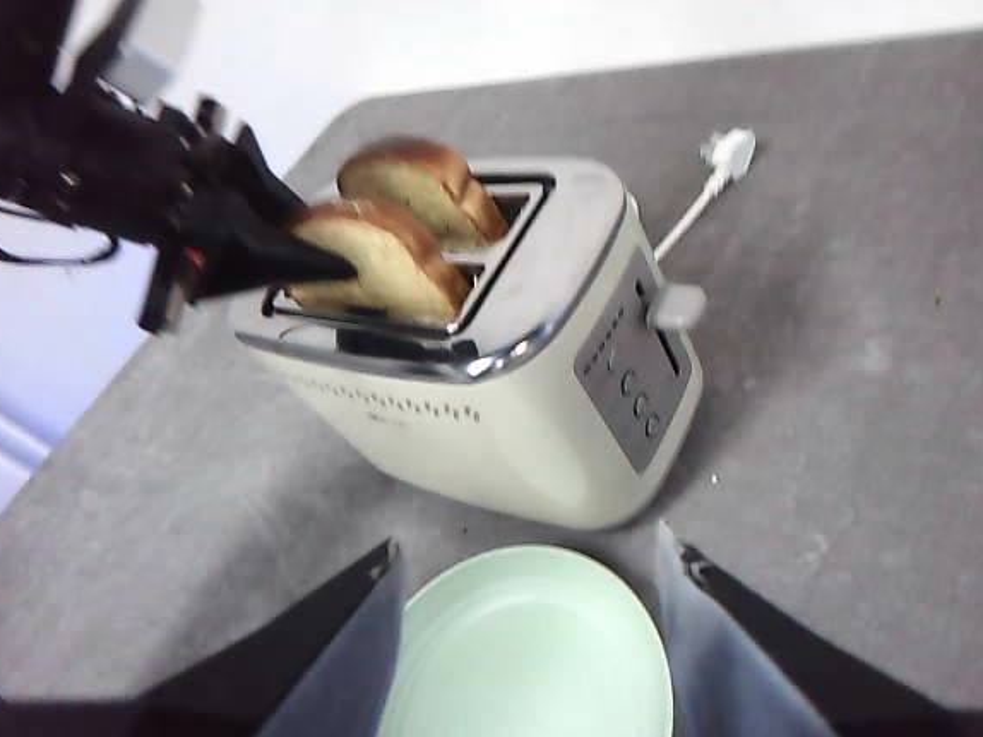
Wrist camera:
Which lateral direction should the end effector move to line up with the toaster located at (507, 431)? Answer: Left
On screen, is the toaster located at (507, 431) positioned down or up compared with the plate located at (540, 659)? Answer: Up
